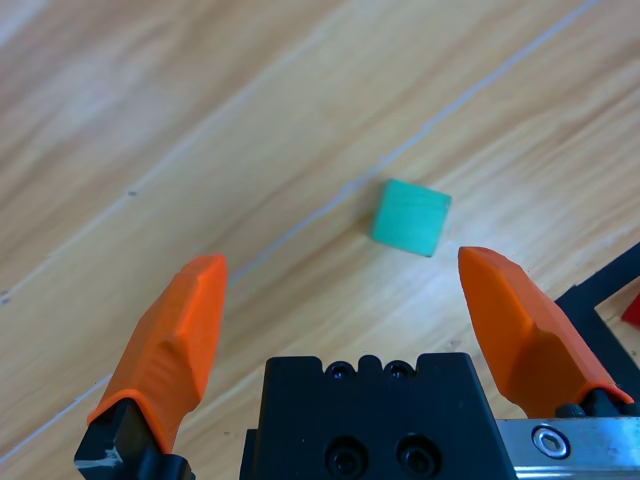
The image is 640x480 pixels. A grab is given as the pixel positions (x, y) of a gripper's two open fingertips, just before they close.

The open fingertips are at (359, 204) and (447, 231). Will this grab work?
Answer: Yes

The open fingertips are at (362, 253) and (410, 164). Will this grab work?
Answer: Yes

